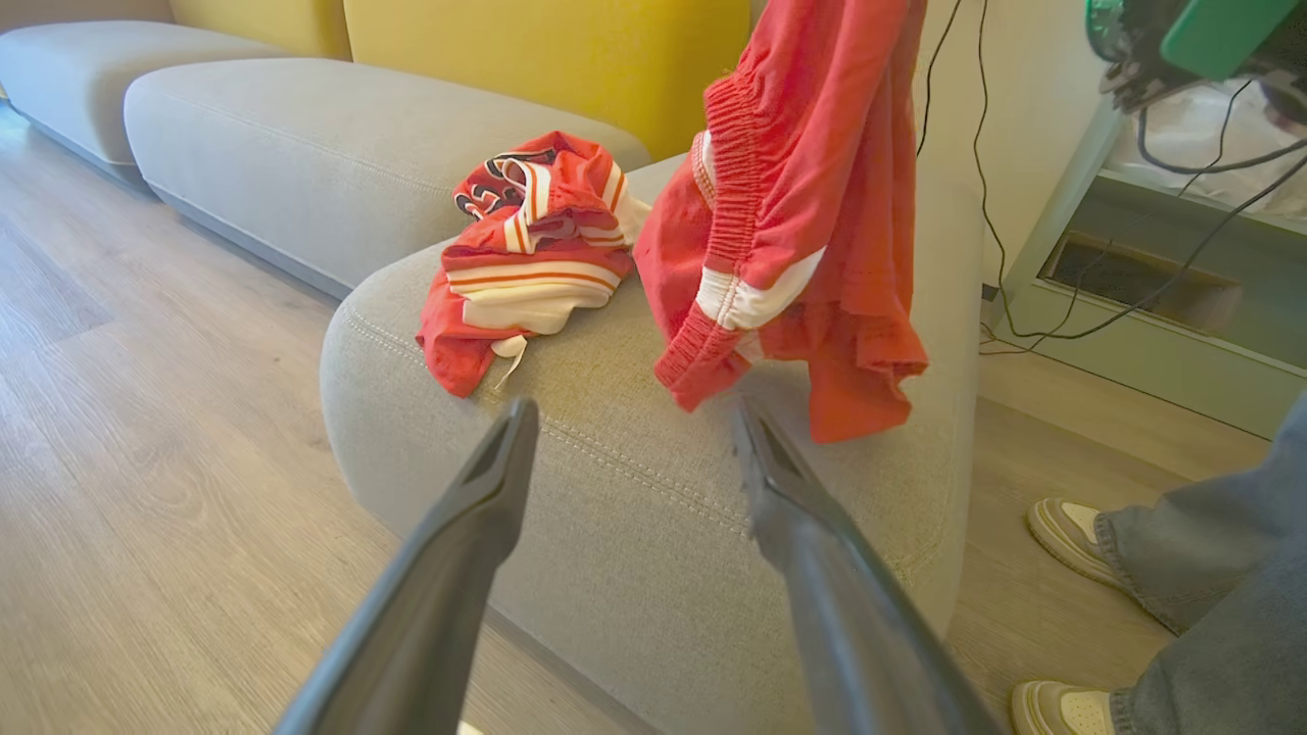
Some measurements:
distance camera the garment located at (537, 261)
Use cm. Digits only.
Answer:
36.5
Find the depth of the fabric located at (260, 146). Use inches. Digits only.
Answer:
32.3
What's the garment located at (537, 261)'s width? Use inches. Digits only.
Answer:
7.2
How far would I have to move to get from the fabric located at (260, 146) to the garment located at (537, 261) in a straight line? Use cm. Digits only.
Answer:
78.6
